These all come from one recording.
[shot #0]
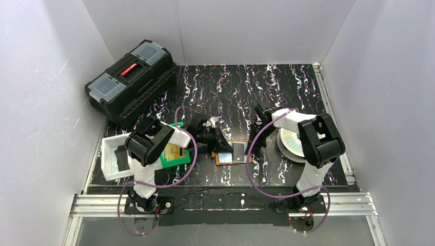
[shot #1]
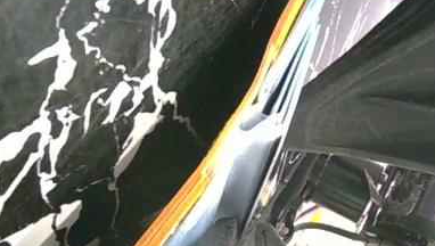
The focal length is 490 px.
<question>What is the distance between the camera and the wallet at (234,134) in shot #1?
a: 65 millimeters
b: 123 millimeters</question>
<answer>b</answer>
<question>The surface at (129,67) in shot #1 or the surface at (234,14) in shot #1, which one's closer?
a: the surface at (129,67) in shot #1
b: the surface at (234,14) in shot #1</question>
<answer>a</answer>
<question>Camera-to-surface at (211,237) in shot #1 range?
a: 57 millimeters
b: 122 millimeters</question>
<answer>b</answer>
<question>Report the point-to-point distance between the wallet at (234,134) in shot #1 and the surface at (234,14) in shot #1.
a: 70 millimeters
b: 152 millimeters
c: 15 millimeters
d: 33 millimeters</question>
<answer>d</answer>
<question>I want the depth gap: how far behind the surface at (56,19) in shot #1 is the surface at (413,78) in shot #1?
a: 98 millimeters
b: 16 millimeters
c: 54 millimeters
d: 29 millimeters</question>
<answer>a</answer>
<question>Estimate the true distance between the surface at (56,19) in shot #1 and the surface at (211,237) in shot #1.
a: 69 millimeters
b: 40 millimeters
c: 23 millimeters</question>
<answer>a</answer>
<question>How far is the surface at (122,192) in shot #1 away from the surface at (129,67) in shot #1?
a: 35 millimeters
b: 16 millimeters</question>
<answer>a</answer>
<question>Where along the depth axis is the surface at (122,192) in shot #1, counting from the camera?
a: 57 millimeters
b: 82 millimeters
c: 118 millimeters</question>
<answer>c</answer>
